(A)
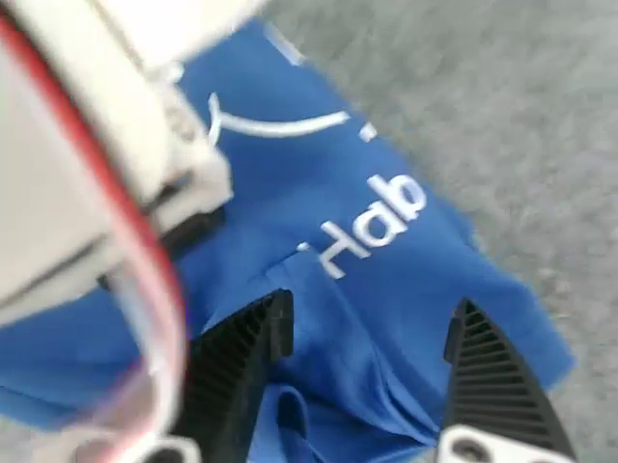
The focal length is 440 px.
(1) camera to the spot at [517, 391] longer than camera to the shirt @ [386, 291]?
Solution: Nope
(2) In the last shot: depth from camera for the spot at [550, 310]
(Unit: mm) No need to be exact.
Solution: 194
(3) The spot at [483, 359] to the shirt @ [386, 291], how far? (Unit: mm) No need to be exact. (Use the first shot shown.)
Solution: 66
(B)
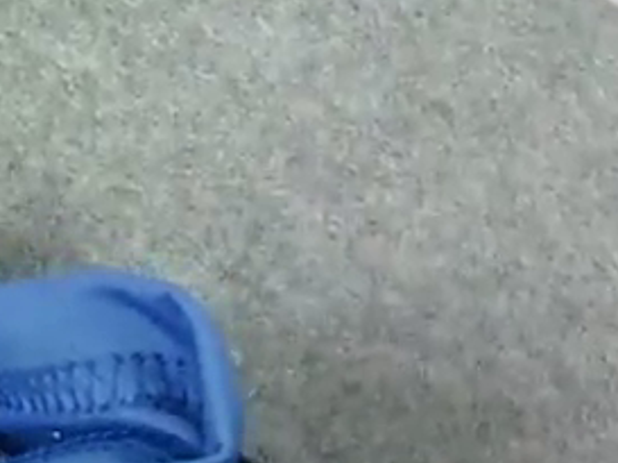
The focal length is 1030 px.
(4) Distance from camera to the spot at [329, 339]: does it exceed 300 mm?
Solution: Yep
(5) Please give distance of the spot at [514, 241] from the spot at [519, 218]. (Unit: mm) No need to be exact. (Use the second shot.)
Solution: 10
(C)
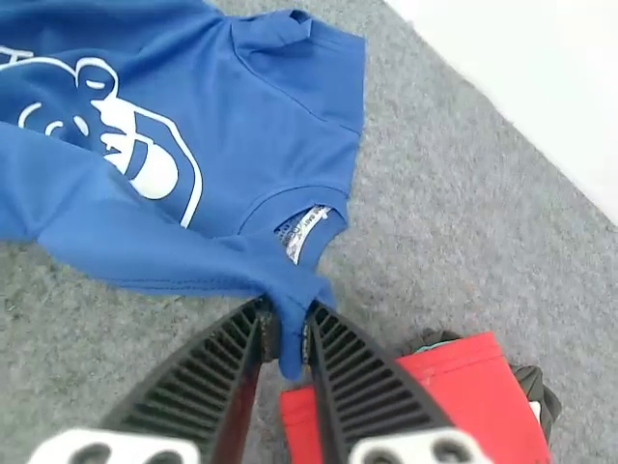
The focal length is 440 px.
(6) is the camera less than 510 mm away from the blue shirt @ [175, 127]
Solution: Yep
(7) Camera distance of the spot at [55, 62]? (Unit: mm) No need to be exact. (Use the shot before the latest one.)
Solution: 384
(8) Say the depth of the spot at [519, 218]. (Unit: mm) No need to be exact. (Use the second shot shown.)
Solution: 420
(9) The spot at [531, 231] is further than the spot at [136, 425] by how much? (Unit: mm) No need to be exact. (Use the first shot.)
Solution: 109
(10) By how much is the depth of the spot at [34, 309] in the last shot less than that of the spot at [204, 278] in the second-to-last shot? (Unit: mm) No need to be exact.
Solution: 135
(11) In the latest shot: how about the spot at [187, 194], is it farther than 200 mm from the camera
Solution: Yep
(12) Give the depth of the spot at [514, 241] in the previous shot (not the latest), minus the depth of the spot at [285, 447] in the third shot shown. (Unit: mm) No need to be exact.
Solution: 145
